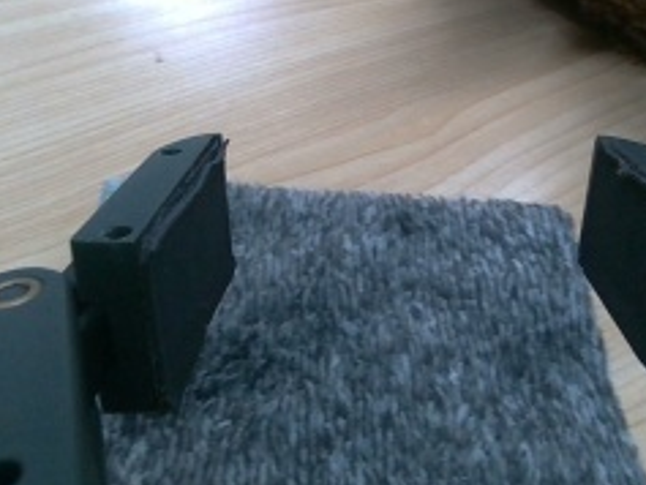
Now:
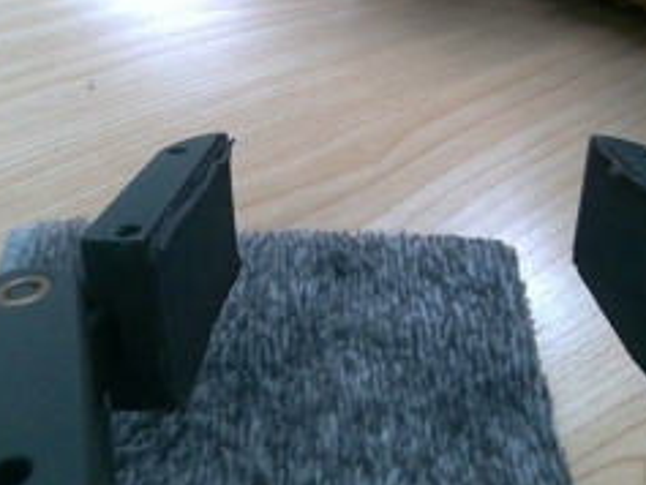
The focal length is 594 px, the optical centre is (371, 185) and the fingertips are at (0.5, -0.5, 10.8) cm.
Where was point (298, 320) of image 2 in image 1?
[371, 270]
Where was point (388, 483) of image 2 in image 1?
[458, 417]
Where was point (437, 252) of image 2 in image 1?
[497, 214]
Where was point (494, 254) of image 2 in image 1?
[551, 217]
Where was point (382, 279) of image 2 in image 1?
[445, 238]
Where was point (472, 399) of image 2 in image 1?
[533, 346]
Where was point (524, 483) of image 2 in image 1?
[583, 423]
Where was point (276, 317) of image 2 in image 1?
[351, 266]
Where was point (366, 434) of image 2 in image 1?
[435, 374]
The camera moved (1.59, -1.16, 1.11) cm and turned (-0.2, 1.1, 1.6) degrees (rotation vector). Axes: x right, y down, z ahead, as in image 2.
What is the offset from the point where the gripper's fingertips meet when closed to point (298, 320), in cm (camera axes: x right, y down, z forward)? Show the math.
Same point in image 1: (371, 270)
Lens distortion: small
With the camera's turn undone = (371, 270) rotated by (0.2, -1.1, -1.6) degrees = (362, 268)
Parallax in x = 362 − 298 = 64 px
Pixels from centre = 362 − 371 = -9 px
Depth = (focal length × move right − pixels from centre × move ahead) / parallax = (594 × 1.59 − (-9) × 1.11) / 64 = (944.46 − (-9.99)) / 64 = 954.45 / 64 = 14.9 cm
Right of the camera = (x − centre x) × depth / focal length = (298 − 371) × 14.9 / 594 = -1.8 cm
Down from the camera = (y − centre y) × depth / focal length = (320 − 185) × 14.9 / 594 = 3.4 cm
From the fingertips = (right, down, depth) − fingertips = (-1.8, 3.4, 14.9) − (0.5, -0.5, 10.8) = (-2.3, 3.9, 4.1) cm
Would closing now pinch that exact spot? no
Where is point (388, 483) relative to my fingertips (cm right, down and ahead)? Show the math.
Same point in image 1: (458, 417)
Lens distortion: small
With the camera's turn undone = (458, 417) rotated by (0.2, -1.1, -1.6) degrees = (453, 412)
Parallax in y = 412 − 483 = -71 px
Pixels from centre = 412 − 185 = 227 px
Depth = (focal length × move down − pixels from centre × move ahead) / parallax = (594 × (-1.16) − 227 × 1.11) / (-71) = (-689.04 − 251.97) / (-71) = -941.01 / (-71) = 13.3 cm
Right of the camera = (x − centre x) × depth / focal length = (388 − 371) × 13.3 / 594 = 0.4 cm
Down from the camera = (y − centre y) × depth / focal length = (483 − 185) × 13.3 / 594 = 6.7 cm
From the fingertips = (right, down, depth) − fingertips = (0.4, 6.7, 13.3) − (0.5, -0.5, 10.8) = (-0.1, 7.2, 2.5) cm
Would closing now pinch that exact spot? no
